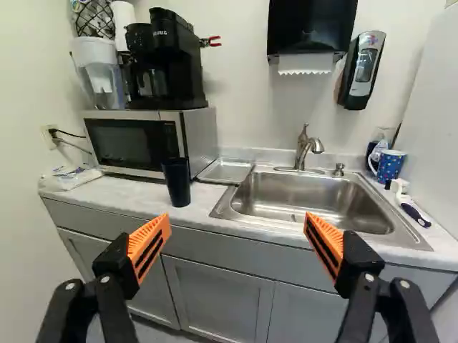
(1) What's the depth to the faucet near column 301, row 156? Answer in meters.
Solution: 0.862 meters
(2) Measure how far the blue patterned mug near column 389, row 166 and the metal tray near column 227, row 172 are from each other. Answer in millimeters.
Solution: 735 millimeters
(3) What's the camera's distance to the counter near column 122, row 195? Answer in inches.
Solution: 27.7 inches
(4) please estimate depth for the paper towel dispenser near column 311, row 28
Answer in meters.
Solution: 0.588 meters
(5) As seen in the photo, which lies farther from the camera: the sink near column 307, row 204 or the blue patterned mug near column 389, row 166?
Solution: the sink
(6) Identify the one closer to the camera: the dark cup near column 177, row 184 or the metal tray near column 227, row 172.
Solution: the dark cup
